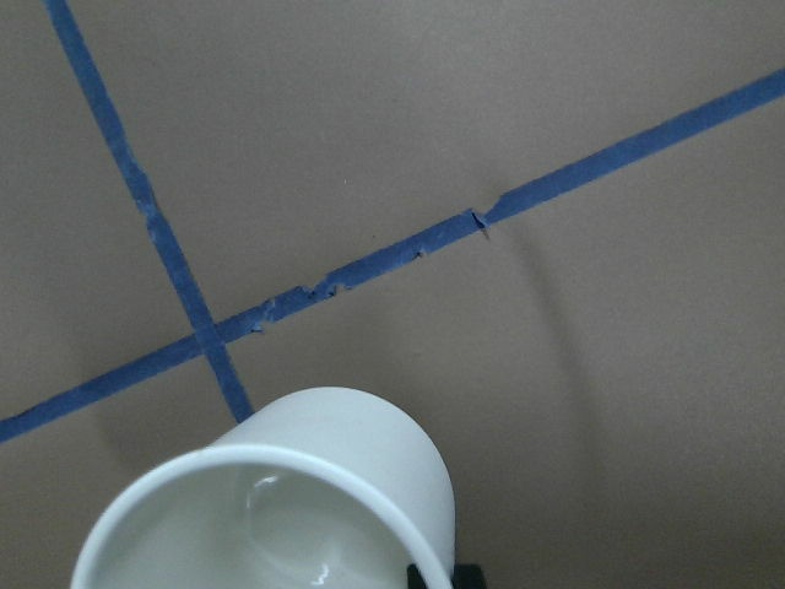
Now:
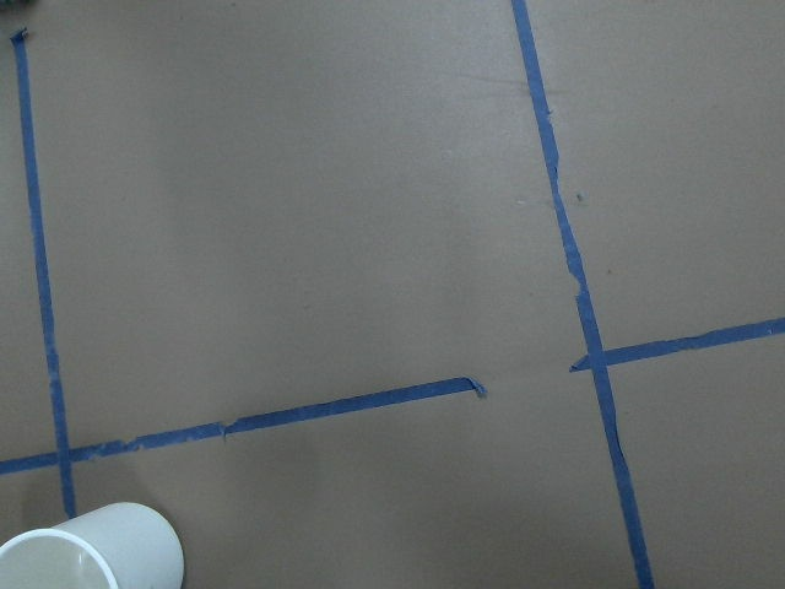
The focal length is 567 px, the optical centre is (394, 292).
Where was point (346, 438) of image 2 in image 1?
[707, 177]
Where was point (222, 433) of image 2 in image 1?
[483, 225]
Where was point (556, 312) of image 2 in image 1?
out of view
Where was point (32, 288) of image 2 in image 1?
[62, 72]
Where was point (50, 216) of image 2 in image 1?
out of view
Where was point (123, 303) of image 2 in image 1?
[235, 52]
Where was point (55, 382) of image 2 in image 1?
[155, 220]
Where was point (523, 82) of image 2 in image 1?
out of view
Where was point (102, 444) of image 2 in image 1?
[270, 301]
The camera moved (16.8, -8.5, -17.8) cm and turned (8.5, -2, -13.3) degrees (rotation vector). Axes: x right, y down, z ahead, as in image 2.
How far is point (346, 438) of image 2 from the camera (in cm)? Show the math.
Same point in image 1: (707, 177)
Lens distortion: small
Corrected for the turn = (707, 177) rotated by (-8.5, 2, 13.3) degrees = (739, 338)
Shift in x = 739 − 346 = 393 px
Pixels from centre = 739 − 394 = 345 px
Depth = (focal length × move right − pixels from centre × move ahead) ÷ shift = (567 × 16.8 − 345 × (-17.8)) ÷ 393 = (9525.6 − (-6141)) ÷ 393 = 15666.6 ÷ 393 = 39.9 cm
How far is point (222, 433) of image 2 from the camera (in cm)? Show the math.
Same point in image 1: (483, 225)
Lens distortion: small
Corrected for the turn = (483, 225) rotated by (-8.5, 2, 13.3) degrees = (506, 333)
Shift in x = 506 − 222 = 284 px
Pixels from centre = 506 − 394 = 112 px
Depth = (focal length × move right − pixels from centre × move ahead) ÷ shift = (567 × 16.8 − 112 × (-17.8)) ÷ 284 = (9525.6 − (-1993.6)) ÷ 284 = 11519.2 ÷ 284 = 40.6 cm
